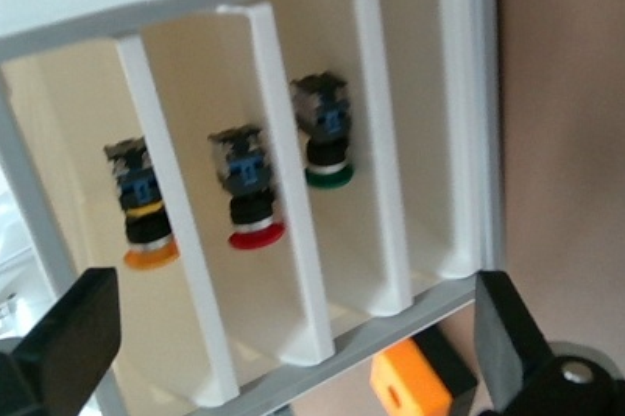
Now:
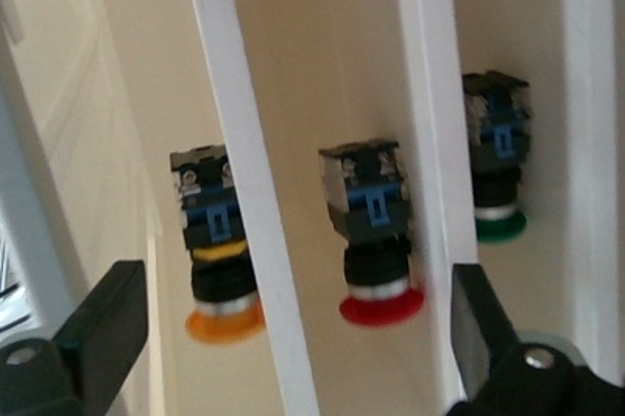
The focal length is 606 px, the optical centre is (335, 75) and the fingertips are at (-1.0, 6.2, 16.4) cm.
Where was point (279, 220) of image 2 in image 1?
[184, 188]
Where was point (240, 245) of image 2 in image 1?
[158, 204]
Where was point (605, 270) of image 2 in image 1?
[395, 200]
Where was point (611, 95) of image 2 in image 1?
[388, 95]
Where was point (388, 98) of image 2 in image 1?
[251, 101]
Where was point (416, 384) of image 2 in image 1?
[283, 284]
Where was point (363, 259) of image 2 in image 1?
[242, 206]
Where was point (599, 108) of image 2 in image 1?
[381, 103]
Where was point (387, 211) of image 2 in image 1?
[255, 174]
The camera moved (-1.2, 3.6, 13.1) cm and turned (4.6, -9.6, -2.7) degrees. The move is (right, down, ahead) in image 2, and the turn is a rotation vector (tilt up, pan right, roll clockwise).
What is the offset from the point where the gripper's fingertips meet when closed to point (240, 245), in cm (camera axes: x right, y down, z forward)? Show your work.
Same point in image 1: (158, 204)
Lens distortion: small, but the shift is too small to rely on once the turn is undone
Depth by eye ≈ 24.9 cm
Right of the camera = (x - centre x) * depth / focal length = (240 - 335) * 24.9 / 606 = -3.9 cm
Down from the camera = (y - centre y) * depth / focal length = (245 - 75) * 24.9 / 606 = 7.0 cm
From the fingertips = (right, down, depth) - fingertips = (-3.9, 7.0, 24.9) - (-1.0, 6.2, 16.4) = (-2.9, 0.8, 8.5) cm
Would closing now pinch that exact spot? no
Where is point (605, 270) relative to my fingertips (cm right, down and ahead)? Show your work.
Same point in image 1: (395, 200)
Lens distortion: small
Corrected for the turn = (395, 200) rotated by (-4.6, 9.6, 2.7) degrees = (495, 262)
Parallax in x = 495 - 605 = -110 px
Pixels from centre = 495 - 335 = 160 px
Depth = (focal length * move right - pixels from centre * move ahead) / parallax = (606 * (-1.2) - 160 * 13.1) / (-110) = (-727.2 - 2096) / (-110) = -2823.2 / (-110) = 25.7 cm
Right of the camera ≈ 11.6 cm
Down from the camera ≈ 8.4 cm
From the fingertips = (right, down, depth) - fingertips = (11.6, 8.4, 25.7) - (-1.0, 6.2, 16.4) = (12.6, 2.2, 9.3) cm
Would closing now pinch that exact spot? no
